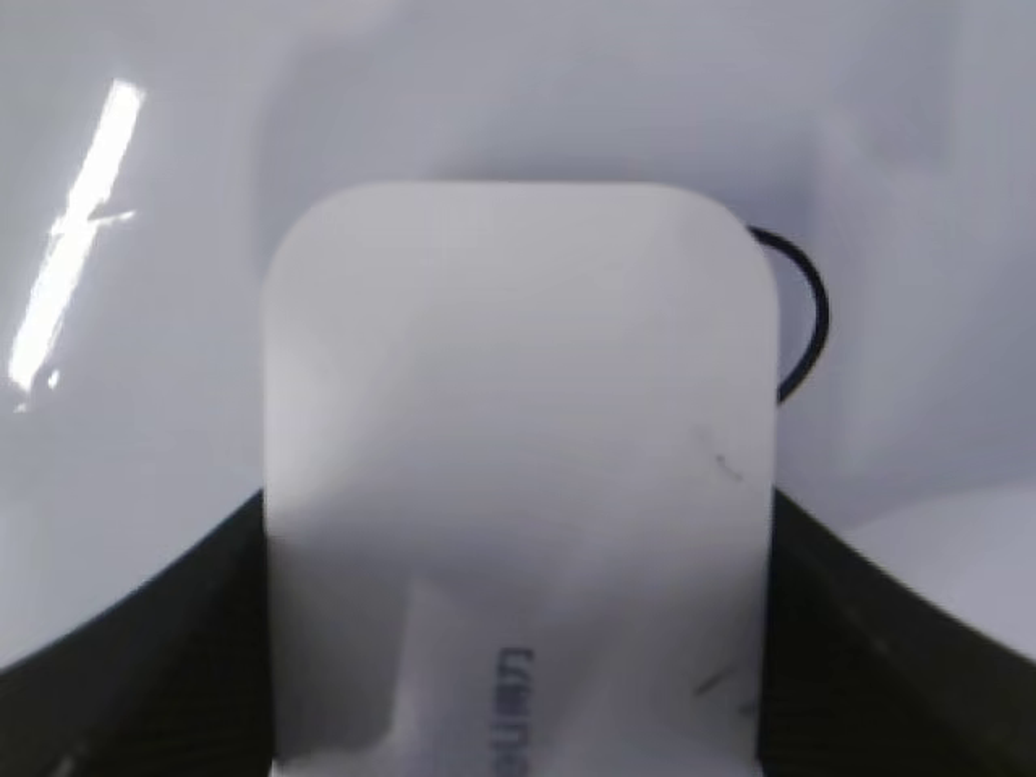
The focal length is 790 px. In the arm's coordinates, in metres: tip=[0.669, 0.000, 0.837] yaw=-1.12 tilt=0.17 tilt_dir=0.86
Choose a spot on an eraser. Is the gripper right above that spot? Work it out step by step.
Eraser: at (518, 421)
Where the gripper would land: (513, 525)
Offset right in the picture ≈ 0.001 m
Offset up in the picture ≈ 0.024 m
Picture right, in the arm's axes = (cos(yaw), sin(yaw)) = (cos(-1.12), sin(-1.12)) = (0.436, -0.900)
Picture up, in the arm's axes = (-sin(yaw), cos(yaw)) = (0.900, 0.436)
Move = offset right · picture right + offset up · picture up = 0.001 · (0.436, -0.900) + 0.024 · (0.900, 0.436) = (0.022, 0.010) m
New position = tip + move = (0.669, 0.000) + (0.022, 0.010) = (0.691, 0.010) m
Distance to move = √(0.022² + 0.010²) = 0.024 m
Lined up (within 0.02 m)? 0.024 ≥ 0.02, so no
